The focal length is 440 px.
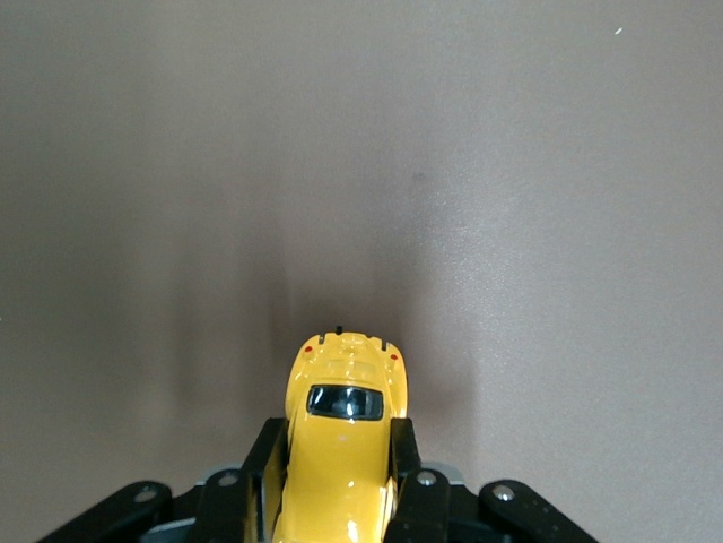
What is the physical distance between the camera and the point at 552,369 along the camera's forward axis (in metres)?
0.175

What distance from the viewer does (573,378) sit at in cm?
17.4

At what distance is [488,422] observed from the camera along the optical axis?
0.176 m

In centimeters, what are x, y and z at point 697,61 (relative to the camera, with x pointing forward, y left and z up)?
(16.7, -12.8, 8.2)

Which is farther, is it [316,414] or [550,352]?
[550,352]

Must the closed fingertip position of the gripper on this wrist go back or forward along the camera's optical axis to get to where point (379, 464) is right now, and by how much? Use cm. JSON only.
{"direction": "back", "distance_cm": 2.2}

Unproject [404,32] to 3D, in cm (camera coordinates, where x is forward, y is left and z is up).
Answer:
(17.6, -1.6, 9.9)

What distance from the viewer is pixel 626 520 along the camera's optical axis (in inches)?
6.76

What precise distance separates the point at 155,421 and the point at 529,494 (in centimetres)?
14.8

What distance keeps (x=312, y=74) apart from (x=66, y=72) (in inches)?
4.11

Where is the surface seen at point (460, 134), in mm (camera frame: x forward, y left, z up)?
(176, -38, 57)

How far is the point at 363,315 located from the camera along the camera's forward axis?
0.585 feet

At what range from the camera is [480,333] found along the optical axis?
176 mm

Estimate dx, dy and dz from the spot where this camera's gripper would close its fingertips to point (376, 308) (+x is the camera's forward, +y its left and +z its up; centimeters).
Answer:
(1.4, -1.5, 4.9)

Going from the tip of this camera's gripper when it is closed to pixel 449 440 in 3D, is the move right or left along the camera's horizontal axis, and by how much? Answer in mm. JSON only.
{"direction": "right", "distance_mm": 44}

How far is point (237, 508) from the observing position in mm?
101

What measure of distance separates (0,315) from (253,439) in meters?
0.120

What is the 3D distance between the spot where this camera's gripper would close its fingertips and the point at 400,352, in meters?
0.042

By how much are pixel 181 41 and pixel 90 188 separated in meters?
0.072

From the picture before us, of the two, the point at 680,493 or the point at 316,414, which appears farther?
the point at 680,493

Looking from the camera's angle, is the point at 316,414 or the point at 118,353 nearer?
the point at 316,414

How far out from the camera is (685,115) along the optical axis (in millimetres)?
168

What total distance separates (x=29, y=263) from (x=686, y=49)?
27.8 cm

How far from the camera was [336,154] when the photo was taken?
0.178m

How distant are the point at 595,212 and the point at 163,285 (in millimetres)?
178
